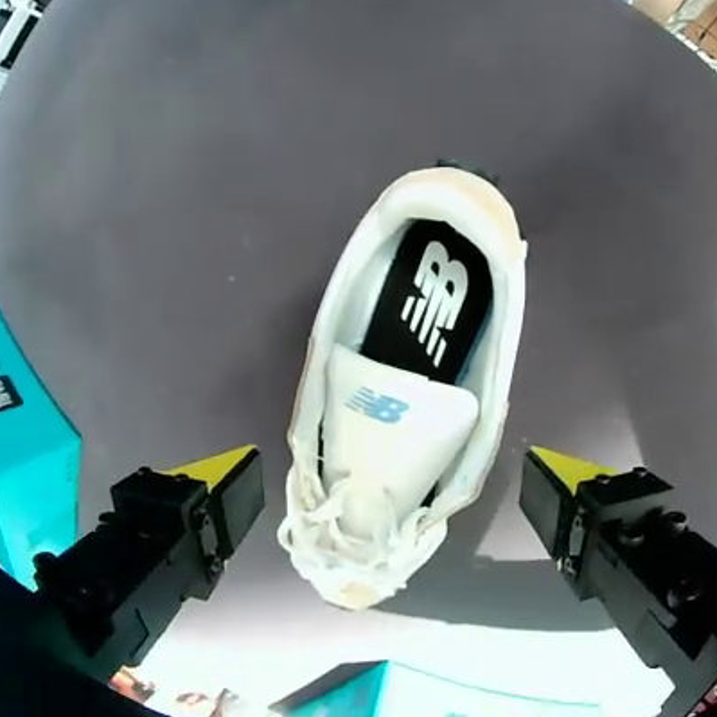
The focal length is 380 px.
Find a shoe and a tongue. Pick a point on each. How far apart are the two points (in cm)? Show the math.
Shoe: pixel (403, 390), depth: about 14.7 cm
Tongue: pixel (394, 426), depth: about 15.0 cm
Offset across the image: about 1.6 cm
Depth offset = 15.0 - 14.7 = 0.3 cm
Distance = sqrt(offset across the image^2 + depth offset^2) = sqrt(1.6^2 + 0.3^2) = 1.6 cm
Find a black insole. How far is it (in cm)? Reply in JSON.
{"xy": [435, 300], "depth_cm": 19.3}
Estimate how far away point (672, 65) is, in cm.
19.8
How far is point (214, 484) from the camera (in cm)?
7.4
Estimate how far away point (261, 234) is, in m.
0.254
